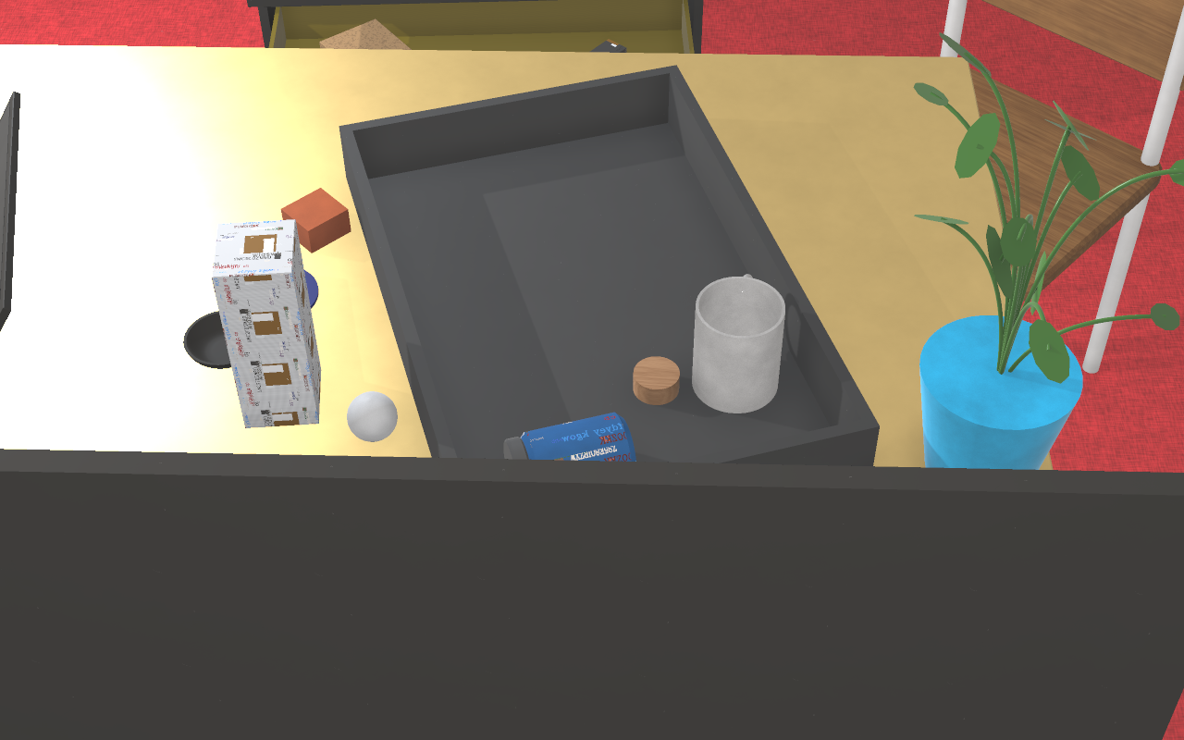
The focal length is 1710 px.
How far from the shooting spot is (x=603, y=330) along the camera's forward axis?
179.0 centimetres

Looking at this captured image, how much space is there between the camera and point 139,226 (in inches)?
75.48

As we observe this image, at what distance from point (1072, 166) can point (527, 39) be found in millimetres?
1935

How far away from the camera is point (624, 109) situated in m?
2.00

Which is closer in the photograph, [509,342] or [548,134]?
[509,342]

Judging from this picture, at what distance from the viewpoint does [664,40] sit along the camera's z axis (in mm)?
3246

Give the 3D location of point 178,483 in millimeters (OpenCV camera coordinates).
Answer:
(-278, 76, 1150)

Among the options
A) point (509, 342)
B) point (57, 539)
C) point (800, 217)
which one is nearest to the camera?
point (57, 539)

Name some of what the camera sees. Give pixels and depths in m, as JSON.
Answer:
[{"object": "cylinder", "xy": [656, 380], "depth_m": 1.706}, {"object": "block", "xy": [318, 219], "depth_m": 1.873}]

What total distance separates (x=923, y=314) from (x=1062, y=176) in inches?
36.94

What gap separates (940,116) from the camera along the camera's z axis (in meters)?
2.05

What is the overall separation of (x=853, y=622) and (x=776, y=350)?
18.73 inches

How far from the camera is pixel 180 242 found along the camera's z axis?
1897mm

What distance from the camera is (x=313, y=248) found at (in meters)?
1.88

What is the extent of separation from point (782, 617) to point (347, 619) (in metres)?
0.32

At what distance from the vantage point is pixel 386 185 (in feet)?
6.43

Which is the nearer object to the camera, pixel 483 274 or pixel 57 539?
pixel 57 539

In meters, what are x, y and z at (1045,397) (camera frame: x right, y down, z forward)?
(0.409, 0.025, 1.539)
